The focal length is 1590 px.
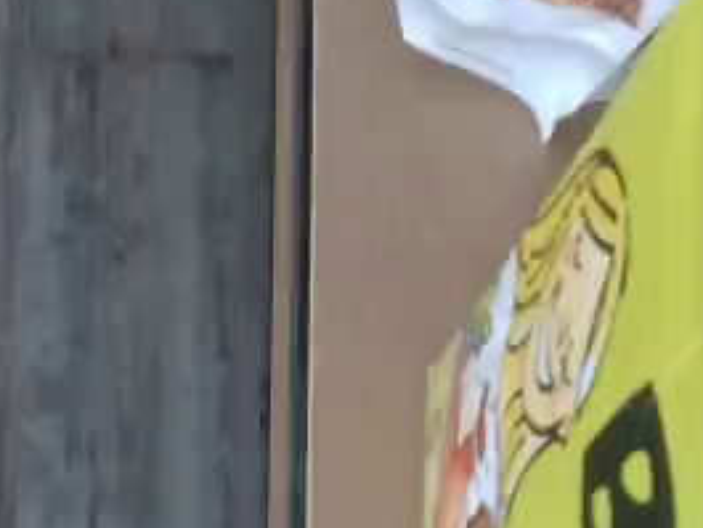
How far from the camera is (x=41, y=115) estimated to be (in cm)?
109.4

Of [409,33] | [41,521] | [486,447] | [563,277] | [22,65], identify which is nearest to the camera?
[563,277]

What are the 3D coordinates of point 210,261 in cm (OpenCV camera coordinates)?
(-9.3, -0.1, 106.8)

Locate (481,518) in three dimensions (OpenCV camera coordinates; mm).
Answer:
(18, 36, 223)

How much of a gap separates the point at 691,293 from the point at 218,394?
0.900 m

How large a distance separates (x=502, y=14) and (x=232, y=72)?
2.748 ft

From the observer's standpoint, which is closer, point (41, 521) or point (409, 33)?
point (409, 33)

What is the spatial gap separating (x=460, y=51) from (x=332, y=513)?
92 mm

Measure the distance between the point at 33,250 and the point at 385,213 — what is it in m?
0.782

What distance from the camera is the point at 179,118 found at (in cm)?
110.1

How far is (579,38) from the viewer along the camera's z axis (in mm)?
283

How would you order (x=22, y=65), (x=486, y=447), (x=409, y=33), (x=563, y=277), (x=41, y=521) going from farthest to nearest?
(x=22, y=65) > (x=41, y=521) > (x=409, y=33) > (x=486, y=447) > (x=563, y=277)

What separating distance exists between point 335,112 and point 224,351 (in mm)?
742

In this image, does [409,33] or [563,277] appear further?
[409,33]

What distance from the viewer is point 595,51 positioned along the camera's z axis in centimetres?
28.3

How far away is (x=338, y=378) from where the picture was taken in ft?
0.972

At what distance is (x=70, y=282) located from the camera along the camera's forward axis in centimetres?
105.6

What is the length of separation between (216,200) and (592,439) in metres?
0.923

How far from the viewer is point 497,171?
313 millimetres

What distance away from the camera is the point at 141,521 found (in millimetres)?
1005

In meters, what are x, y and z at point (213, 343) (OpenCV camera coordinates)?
(-0.090, 0.052, 1.048)

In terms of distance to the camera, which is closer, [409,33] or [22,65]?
[409,33]

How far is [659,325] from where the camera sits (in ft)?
0.504
